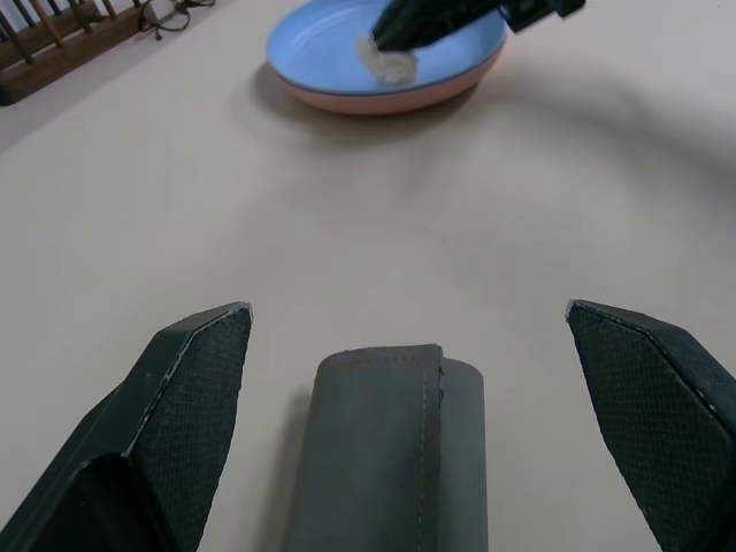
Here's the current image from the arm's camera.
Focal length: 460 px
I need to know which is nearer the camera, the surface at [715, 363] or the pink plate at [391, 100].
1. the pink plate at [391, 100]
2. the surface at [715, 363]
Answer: 2
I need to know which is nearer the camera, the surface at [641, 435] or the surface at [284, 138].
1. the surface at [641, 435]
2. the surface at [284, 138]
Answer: 1
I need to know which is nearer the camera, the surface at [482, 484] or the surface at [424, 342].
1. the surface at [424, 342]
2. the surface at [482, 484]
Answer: 2
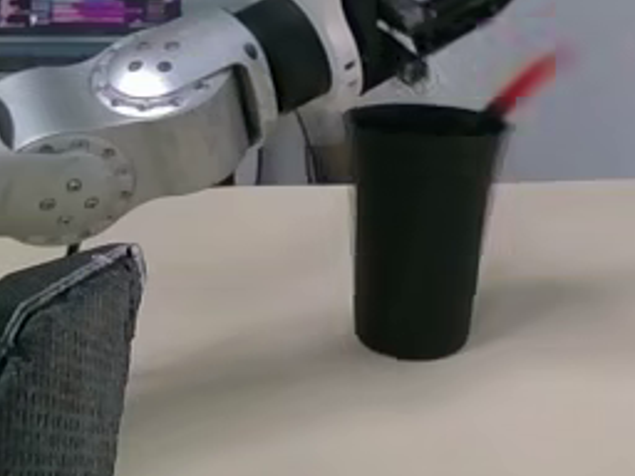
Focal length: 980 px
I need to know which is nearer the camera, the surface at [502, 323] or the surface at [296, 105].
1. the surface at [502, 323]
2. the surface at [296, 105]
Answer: 2
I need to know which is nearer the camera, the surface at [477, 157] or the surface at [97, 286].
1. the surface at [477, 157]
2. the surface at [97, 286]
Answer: 2
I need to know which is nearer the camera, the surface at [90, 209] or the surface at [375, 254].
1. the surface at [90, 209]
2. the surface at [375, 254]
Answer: 1
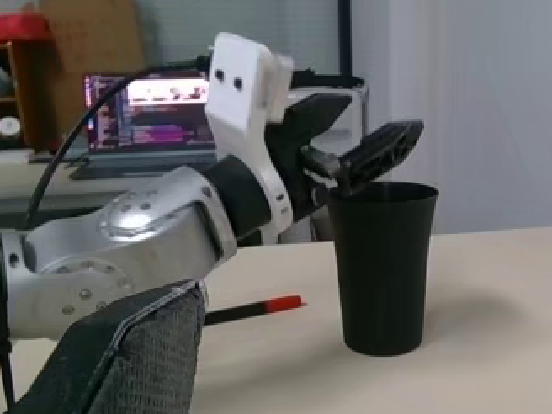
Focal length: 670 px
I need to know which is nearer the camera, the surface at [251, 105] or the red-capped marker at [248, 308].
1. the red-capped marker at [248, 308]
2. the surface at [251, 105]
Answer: 2
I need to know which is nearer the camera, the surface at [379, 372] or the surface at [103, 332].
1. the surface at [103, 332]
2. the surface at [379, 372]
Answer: 1
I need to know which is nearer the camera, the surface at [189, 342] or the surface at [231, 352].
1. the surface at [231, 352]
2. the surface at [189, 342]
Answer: 2
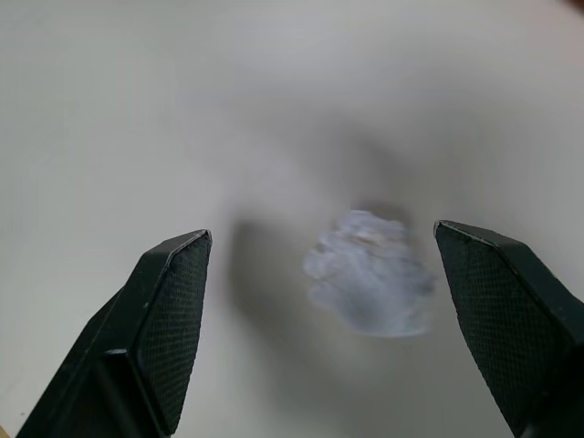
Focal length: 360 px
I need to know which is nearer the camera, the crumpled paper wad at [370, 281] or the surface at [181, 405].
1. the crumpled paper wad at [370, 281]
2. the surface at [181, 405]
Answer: 2
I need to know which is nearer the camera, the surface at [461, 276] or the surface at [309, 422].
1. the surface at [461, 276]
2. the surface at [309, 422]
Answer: 1
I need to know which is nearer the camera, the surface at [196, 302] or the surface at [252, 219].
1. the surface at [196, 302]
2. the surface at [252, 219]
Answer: 1
